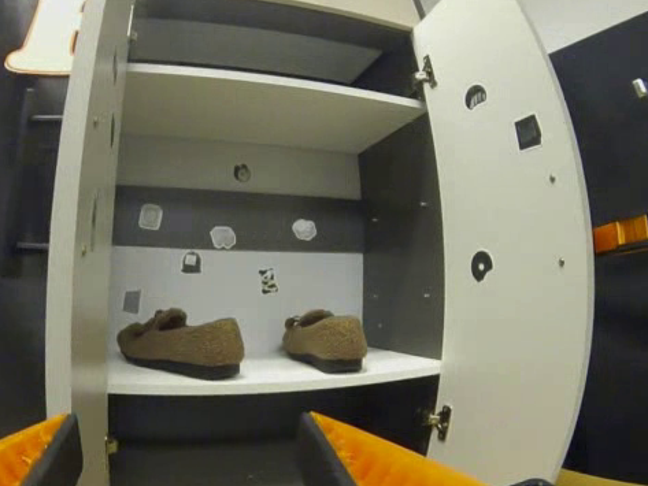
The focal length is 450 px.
The segment joining the surface at [184, 436] and the surface at [444, 119] has a length of 710 mm.
The distance between the camera and the surface at [444, 119] comes out to 618 mm.
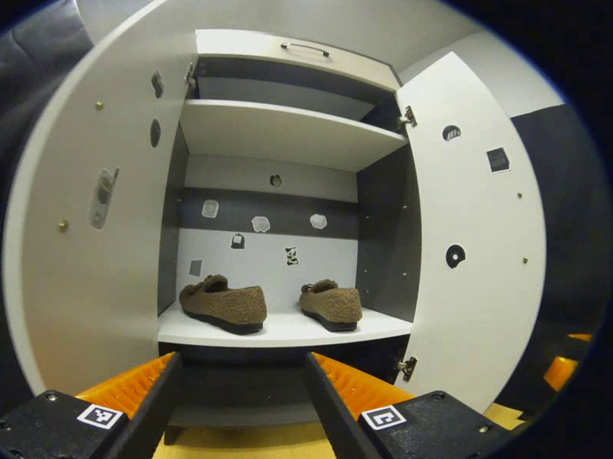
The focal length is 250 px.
The segment joining the surface at [251, 81] and the surface at [373, 407] has a length of 669 mm.
The distance between the camera and the surface at [404, 290] comes out to 472 mm.
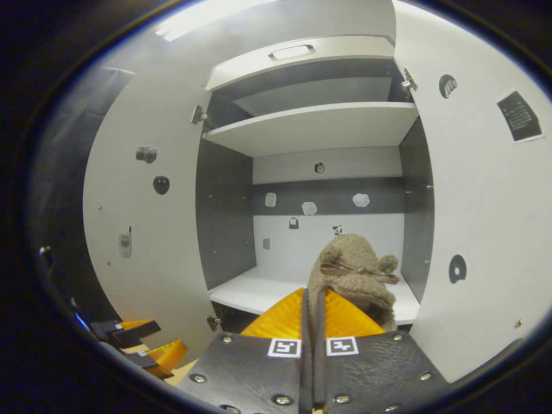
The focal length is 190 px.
The segment joining the surface at [306, 88] and the surface at [332, 100] has a length of 104 mm.
The distance between the camera and the surface at [332, 100] comes out to 474 mm.
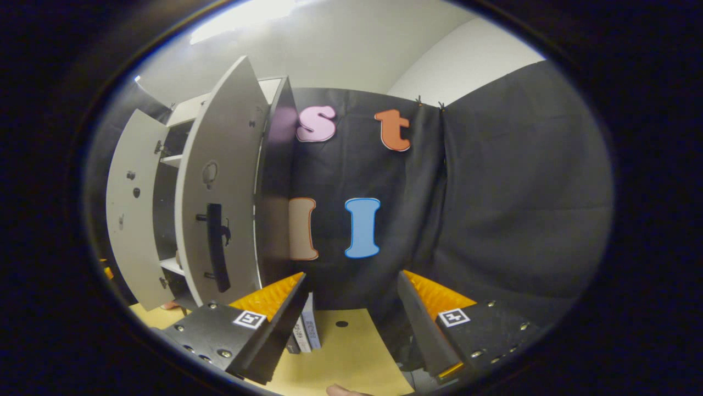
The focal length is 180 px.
The segment joining the surface at [377, 70] and the surface at [350, 106] has a length of 1441 mm.
The distance between the camera and the surface at [377, 70] comes out to 1544 mm.
